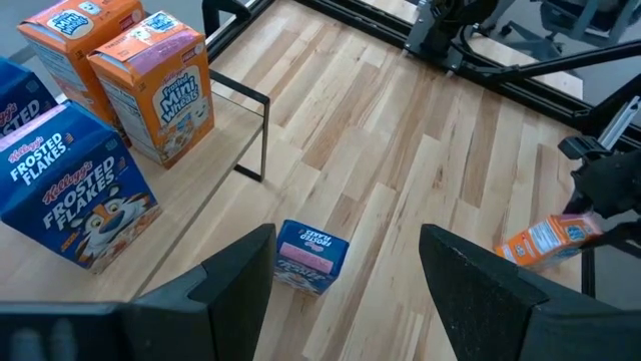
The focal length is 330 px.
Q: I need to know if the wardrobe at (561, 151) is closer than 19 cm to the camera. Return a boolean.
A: I don't see the wardrobe anywhere in the frame.
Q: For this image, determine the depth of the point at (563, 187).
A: about 60.4 cm
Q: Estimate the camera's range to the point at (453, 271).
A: about 8.4 cm
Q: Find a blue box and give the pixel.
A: (307, 255)
